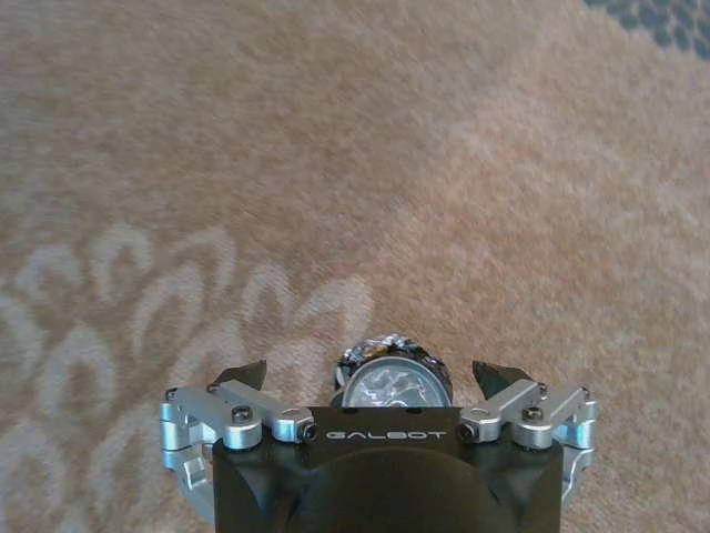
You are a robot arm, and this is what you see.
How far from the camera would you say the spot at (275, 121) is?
I'd estimate 35.8 cm.
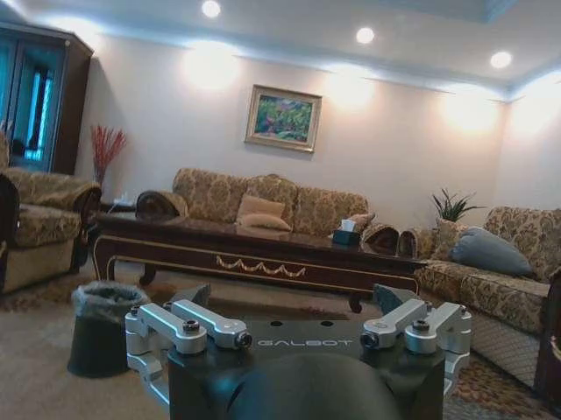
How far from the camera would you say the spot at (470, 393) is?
I'd estimate 150.1 cm.
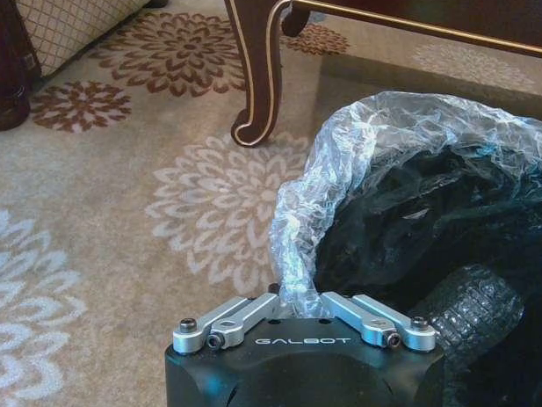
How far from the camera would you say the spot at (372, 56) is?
I'd estimate 128.1 cm.
